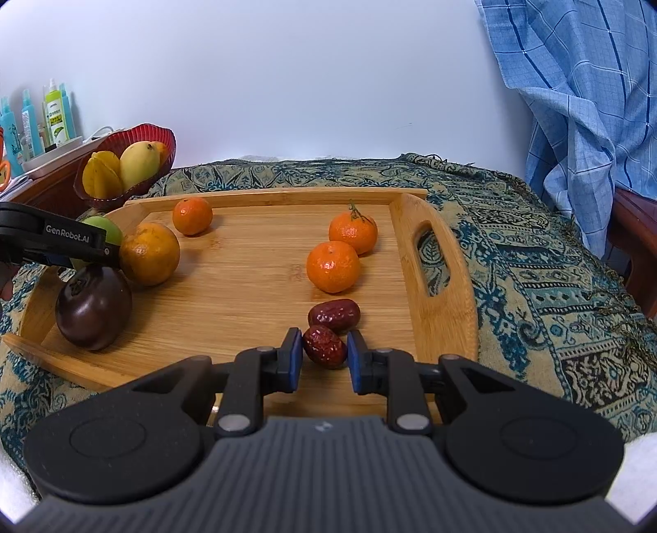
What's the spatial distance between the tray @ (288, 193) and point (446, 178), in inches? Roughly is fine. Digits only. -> 11
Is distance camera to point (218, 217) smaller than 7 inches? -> no
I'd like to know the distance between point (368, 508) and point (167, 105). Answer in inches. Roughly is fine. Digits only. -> 31
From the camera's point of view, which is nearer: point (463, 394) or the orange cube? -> not found
